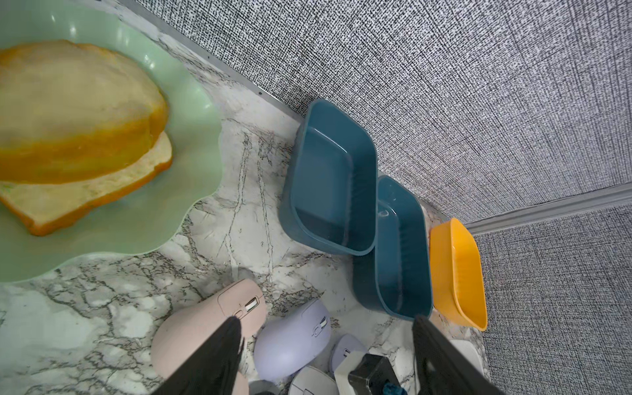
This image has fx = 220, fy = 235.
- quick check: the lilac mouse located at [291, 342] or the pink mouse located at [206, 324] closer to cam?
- the pink mouse
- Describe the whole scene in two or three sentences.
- A marbled white and grey surface holds a pale green plate with bread-like food, two dark teal bins and a yellow-orange bin. Computer mice in pink, lilac and white sit near the dark gripper fingers at the bottom. Grey woven-textured panels stand behind everything.
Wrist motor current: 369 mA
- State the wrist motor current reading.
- 369 mA
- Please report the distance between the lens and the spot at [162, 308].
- 21.9 cm
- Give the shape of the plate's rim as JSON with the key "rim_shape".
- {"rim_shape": "wavy"}
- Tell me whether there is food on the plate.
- Yes, there is food on the plate.
